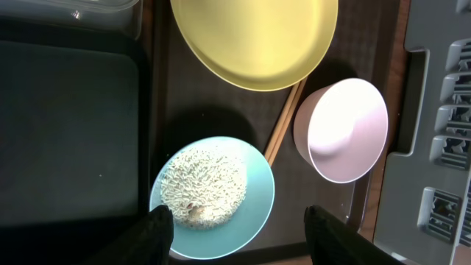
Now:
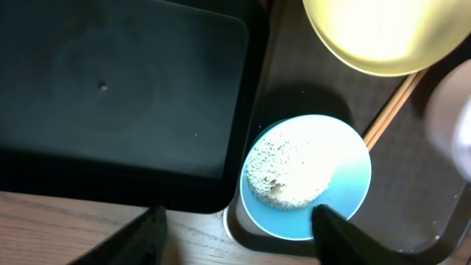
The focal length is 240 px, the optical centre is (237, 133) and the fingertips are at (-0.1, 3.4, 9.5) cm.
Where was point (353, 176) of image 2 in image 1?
[261, 185]
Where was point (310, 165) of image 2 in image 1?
[224, 182]
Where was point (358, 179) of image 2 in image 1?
[265, 187]
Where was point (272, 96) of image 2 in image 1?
[175, 122]
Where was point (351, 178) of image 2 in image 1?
[260, 187]
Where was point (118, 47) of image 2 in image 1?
out of view
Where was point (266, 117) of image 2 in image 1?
[172, 144]
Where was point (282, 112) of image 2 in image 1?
[187, 137]
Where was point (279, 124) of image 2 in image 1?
[185, 149]
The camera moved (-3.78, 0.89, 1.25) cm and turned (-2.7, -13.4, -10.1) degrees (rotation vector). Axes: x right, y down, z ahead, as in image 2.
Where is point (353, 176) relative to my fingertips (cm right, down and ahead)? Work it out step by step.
In image 1: (261, 185)
Lens distortion: small
Without the rotation = (261, 185) rotated by (2.7, 13.4, 10.1) degrees = (310, 184)
Disparity in x = 310 − 353 = -43 px
Pixels from centre = 310 − 237 = 73 px
Depth = (focal length × move right − pixels from centre × move ahead) ÷ disparity = (240 × (-3.78) − 73 × 1.25) ÷ (-43) = (-907.2 − 91.25) ÷ (-43) = -998.45 ÷ (-43) = 23.2 cm
Right of the camera = (x − centre x) × depth ÷ focal length = (353 − 237) × 23.2 ÷ 240 = 11.2 cm
Down from the camera = (y − centre y) × depth ÷ focal length = (176 − 133) × 23.2 ÷ 240 = 4.2 cm
From the fingertips = (right, down, depth) − fingertips = (11.2, 4.2, 23.2) − (-0.1, 3.4, 9.5) = (11.3, 0.8, 13.7) cm
Would closing now pinch that exact spot? no
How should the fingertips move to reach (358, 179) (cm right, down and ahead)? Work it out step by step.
In image 1: (265, 187)
Lens distortion: small
Without the rotation = (265, 187) rotated by (2.7, 13.4, 10.1) degrees = (314, 187)
Disparity in x = 314 − 358 = -44 px
Pixels from centre = 314 − 237 = 77 px
Depth = (focal length × move right − pixels from centre × move ahead) ÷ disparity = (240 × (-3.78) − 77 × 1.25) ÷ (-44) = (-907.2 − 96.25) ÷ (-44) = -1003.45 ÷ (-44) = 22.8 cm
Right of the camera = (x − centre x) × depth ÷ focal length = (358 − 237) × 22.8 ÷ 240 = 11.5 cm
Down from the camera = (y − centre y) × depth ÷ focal length = (179 − 133) × 22.8 ÷ 240 = 4.4 cm
From the fingertips = (right, down, depth) − fingertips = (11.5, 4.4, 22.8) − (-0.1, 3.4, 9.5) = (11.6, 1.0, 13.3) cm
Would closing now pinch that exact spot? no
